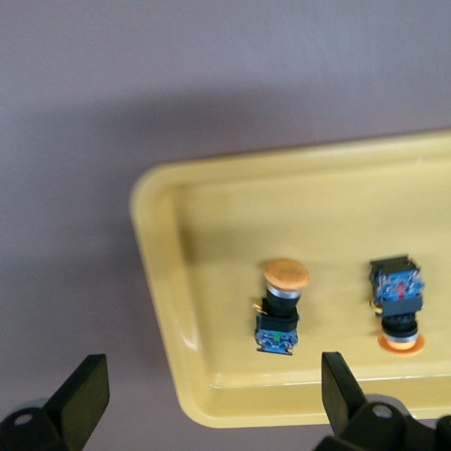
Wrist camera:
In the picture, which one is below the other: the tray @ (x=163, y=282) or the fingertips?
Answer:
the fingertips
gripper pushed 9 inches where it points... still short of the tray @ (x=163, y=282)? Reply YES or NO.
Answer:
NO
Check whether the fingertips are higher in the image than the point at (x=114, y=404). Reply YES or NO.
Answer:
YES
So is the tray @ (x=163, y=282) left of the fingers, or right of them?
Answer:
left
